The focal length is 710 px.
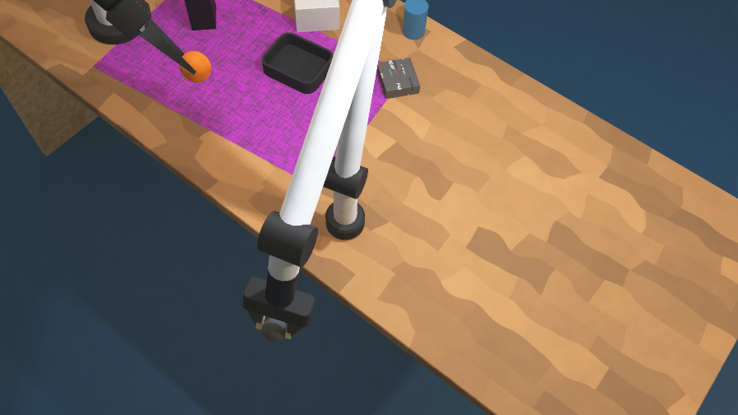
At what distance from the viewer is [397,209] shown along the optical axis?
1392 millimetres

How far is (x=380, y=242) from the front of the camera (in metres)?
1.35

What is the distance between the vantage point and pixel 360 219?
1338 mm

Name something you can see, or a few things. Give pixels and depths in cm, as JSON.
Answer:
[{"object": "box", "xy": [398, 78], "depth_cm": 152.4}, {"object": "ball", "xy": [273, 329], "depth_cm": 111.7}, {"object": "cylinder", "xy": [414, 19], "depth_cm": 156.5}, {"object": "tray", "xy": [297, 62], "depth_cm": 157.0}]

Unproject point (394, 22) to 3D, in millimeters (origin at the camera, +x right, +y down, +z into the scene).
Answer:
(60, -429, 1645)

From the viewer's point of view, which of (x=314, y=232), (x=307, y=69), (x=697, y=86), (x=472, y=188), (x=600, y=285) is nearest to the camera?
(x=314, y=232)

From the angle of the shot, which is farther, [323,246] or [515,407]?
[323,246]

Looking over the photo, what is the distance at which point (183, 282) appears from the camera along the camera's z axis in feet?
6.53

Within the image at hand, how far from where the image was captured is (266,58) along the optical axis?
154.5cm

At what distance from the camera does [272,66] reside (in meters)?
1.52

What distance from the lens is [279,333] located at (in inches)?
44.08

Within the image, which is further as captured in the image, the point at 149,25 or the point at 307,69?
the point at 307,69

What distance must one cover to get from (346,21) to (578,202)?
68.5 centimetres

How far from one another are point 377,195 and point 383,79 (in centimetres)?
27.7

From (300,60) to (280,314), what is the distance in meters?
0.71

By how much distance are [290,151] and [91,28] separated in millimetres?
541

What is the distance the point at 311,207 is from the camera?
934 mm

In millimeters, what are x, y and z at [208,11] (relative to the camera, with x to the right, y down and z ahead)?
(-354, -433, 1568)
